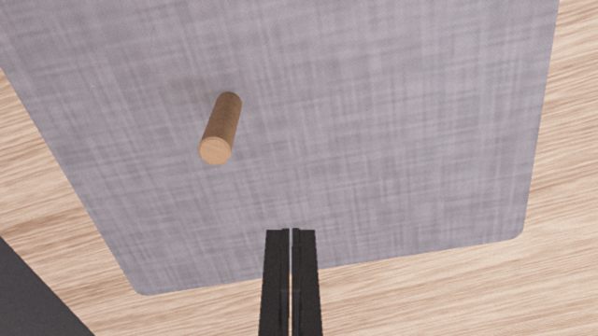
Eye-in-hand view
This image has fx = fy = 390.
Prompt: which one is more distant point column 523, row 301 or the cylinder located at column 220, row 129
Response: point column 523, row 301

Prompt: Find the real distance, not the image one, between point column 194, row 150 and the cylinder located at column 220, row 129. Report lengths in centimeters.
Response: ~9.0 cm

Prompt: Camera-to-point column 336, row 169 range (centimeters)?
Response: ~33.6 cm

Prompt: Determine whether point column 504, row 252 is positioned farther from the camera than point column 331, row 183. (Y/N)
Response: Y

